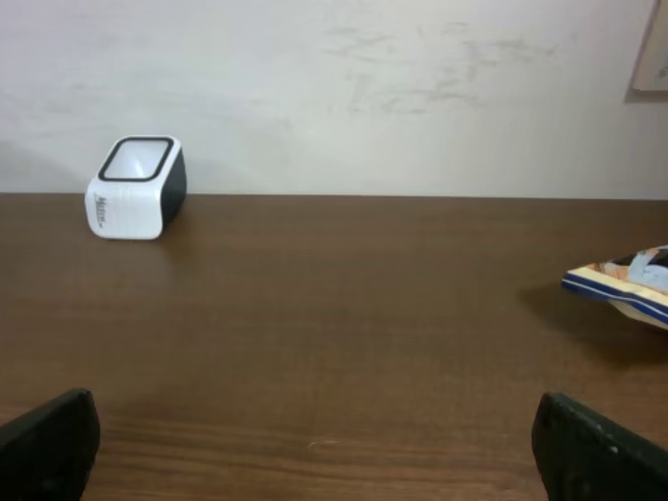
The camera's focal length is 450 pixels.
Query: From the camera's point of view, which is nearer: pixel (437, 426) or pixel (169, 146)?
Result: Pixel (437, 426)
Query: Measured from the camera, is pixel (231, 231) farther than pixel (7, 167)?
Result: No
Query: What's the distance from my viewpoint to pixel (448, 155)? A rough figure will do.
Result: Around 0.60 m
Query: Distance of pixel (448, 155) relative to pixel (169, 146)? A rough figure will do.
Result: Around 0.36 m
Query: Estimate how far from the lens pixel (81, 164) is. A rough figure will do.
Result: Around 0.62 m
Query: Report the depth value at pixel (284, 380). A rough figure will do.
Result: Around 0.33 m
Query: How far is pixel (437, 426) away from pixel (231, 231)? A rough figure will do.
Result: Around 0.33 m
